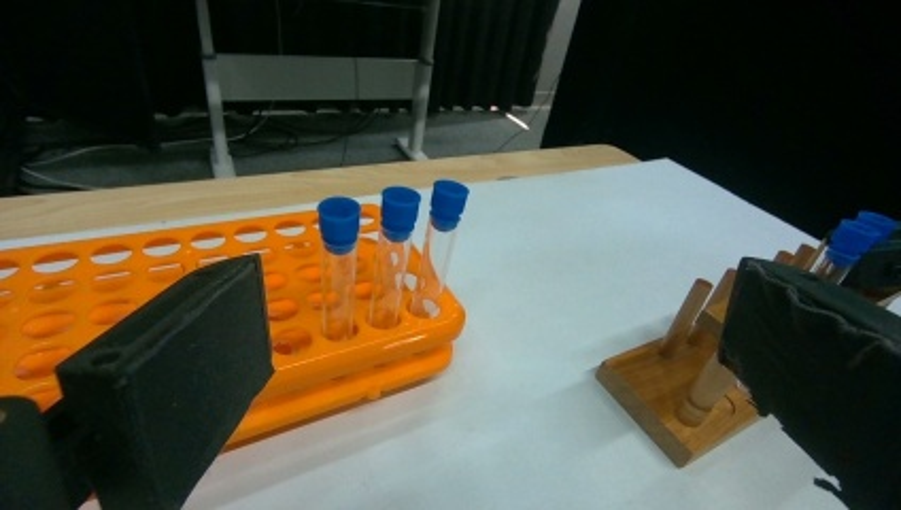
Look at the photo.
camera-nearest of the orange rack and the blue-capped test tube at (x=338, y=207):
the blue-capped test tube
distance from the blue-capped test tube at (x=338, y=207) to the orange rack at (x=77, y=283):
14.0 cm
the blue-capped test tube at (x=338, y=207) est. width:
1.4 cm
